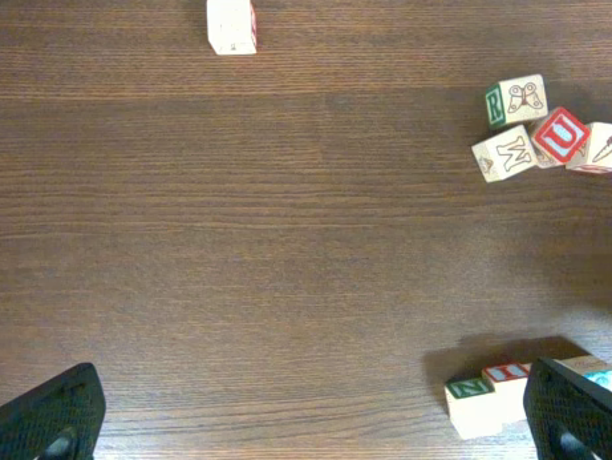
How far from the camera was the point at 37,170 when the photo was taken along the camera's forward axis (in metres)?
0.343

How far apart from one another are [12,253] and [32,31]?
17.5 cm

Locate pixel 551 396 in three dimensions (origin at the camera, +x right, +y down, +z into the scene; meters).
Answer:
(0.049, 0.033, 0.084)

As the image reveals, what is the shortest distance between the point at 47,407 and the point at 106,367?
30.2cm

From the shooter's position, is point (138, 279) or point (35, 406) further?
point (138, 279)

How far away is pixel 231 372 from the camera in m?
0.343

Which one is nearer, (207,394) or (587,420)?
(587,420)

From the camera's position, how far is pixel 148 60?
33.7 cm

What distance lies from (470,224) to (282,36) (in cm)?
20.6

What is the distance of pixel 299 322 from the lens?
1.116 ft

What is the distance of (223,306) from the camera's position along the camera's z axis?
0.342 metres

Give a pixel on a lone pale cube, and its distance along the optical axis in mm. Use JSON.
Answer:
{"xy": [231, 24], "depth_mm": 304}

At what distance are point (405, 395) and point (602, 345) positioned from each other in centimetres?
16.1

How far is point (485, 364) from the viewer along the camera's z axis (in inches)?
13.25

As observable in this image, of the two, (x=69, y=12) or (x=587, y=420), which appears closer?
(x=587, y=420)

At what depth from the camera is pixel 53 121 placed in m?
0.341

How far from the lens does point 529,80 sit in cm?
29.7

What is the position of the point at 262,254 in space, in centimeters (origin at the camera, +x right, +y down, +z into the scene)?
(-3.4, 1.9, 33.9)
